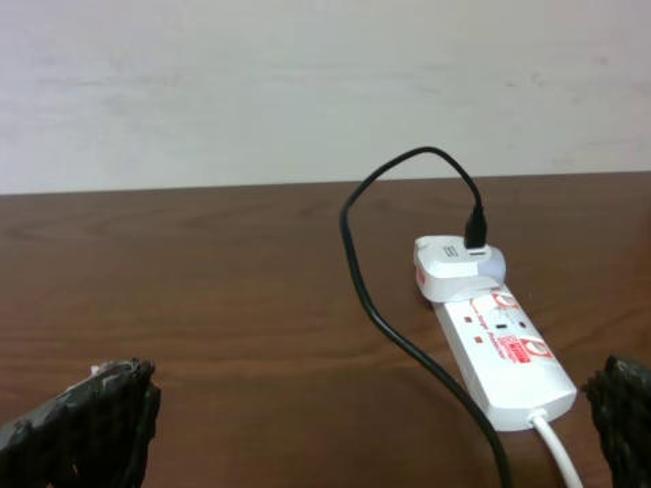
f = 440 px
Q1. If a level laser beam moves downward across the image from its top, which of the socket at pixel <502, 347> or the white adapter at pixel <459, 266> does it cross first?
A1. the white adapter

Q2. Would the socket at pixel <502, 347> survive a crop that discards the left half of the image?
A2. yes

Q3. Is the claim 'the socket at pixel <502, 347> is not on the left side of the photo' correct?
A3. yes

